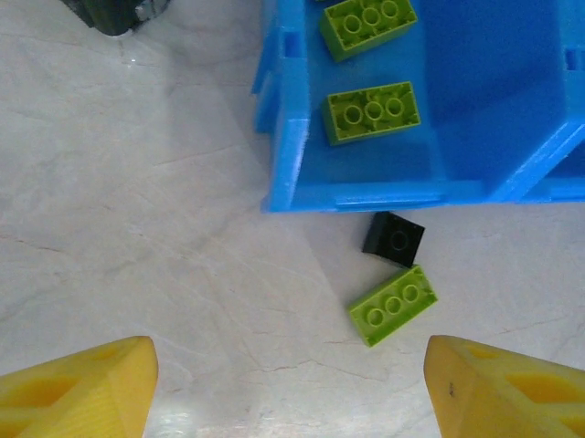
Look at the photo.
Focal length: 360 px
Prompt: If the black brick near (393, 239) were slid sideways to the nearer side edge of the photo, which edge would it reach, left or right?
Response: right

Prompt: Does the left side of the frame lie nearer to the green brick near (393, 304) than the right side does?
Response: no

